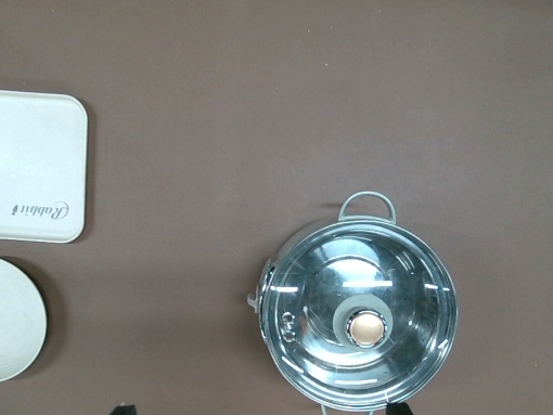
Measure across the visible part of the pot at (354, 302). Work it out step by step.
True size ~ 23.8 cm
Opposite edges: (282, 372), (431, 252)
Size in pixels = sqrt((431 - 282)**2 + (372 - 252)**2) = 191 px
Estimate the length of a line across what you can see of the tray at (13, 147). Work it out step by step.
True size ~ 22.1 cm
Opposite edges: (10, 238), (14, 91)
Size in pixels = sqrt((14 - 10)**2 + (238 - 91)**2) = 147 px
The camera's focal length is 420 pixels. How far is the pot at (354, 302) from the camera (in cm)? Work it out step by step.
Depth = focal length * true size / size in pixels = 420 * 23.8 / 191 = 52.3 cm
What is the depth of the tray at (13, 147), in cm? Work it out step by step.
Depth = focal length * true size / size in pixels = 420 * 22.1 / 147 = 63.1 cm
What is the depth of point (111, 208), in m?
0.637
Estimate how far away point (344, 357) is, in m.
0.593
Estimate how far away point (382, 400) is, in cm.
53.7
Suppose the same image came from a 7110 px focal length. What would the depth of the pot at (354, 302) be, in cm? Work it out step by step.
Depth = focal length * true size / size in pixels = 7110 * 23.8 / 191 = 886.0 cm
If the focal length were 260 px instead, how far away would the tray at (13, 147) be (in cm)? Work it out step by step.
Depth = focal length * true size / size in pixels = 260 * 22.1 / 147 = 39.1 cm
